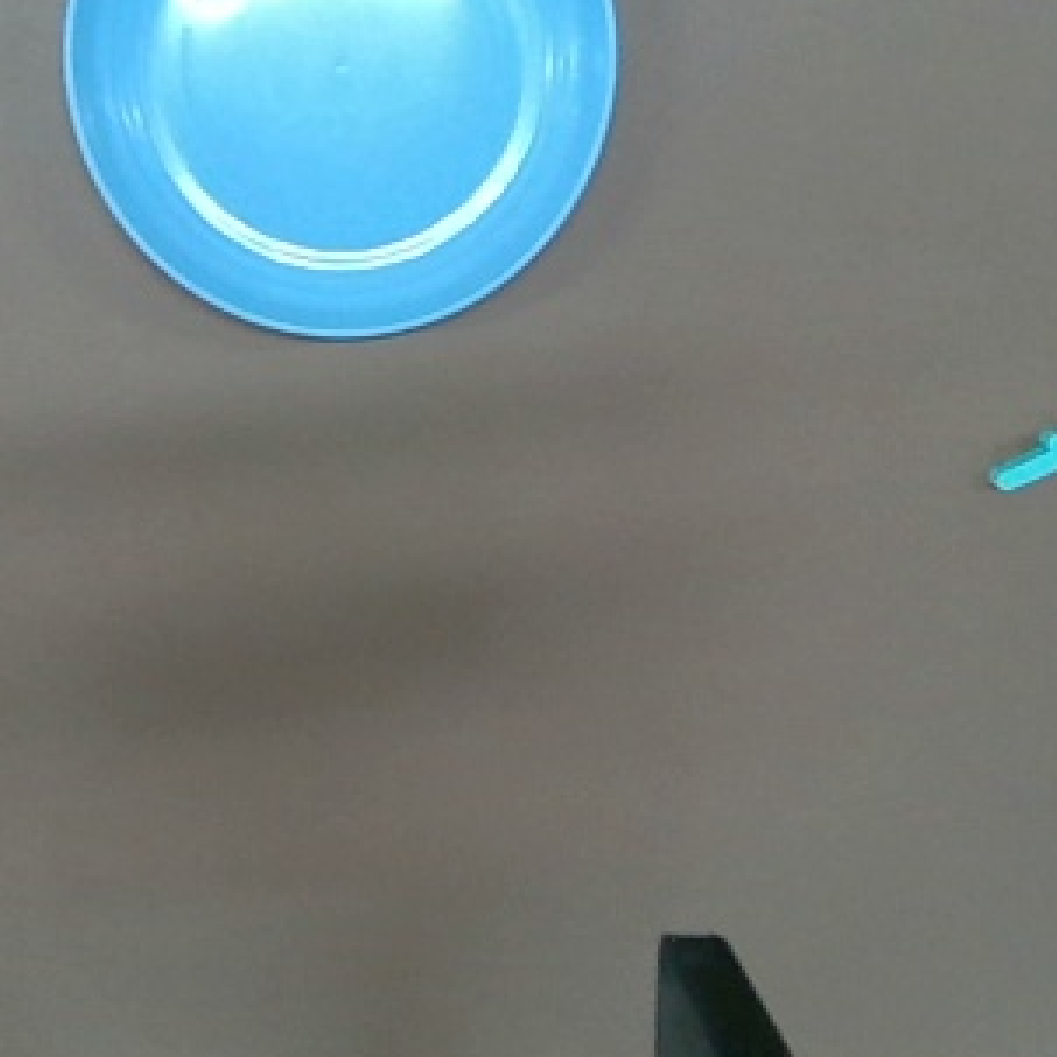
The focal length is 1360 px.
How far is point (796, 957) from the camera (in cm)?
60.8
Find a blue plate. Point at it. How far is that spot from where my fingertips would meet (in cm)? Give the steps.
Where the fingertips would meet: pixel (261, 965), depth ≈ 16.4 cm
Blue plate: pixel (341, 33), depth ≈ 49.9 cm
Ahead = object depth - fingertip depth = 49.9 - 16.4 = 33.5 cm
Right of the fingertips ≈ 0.8 cm
Down from the fingertips ≈ -21.7 cm
Total distance = √(ahead² + right² + down²) = √(33.5² + 0.8² + (-21.7)²) = 39.9 cm
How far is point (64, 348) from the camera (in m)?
0.526
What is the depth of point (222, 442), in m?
0.538
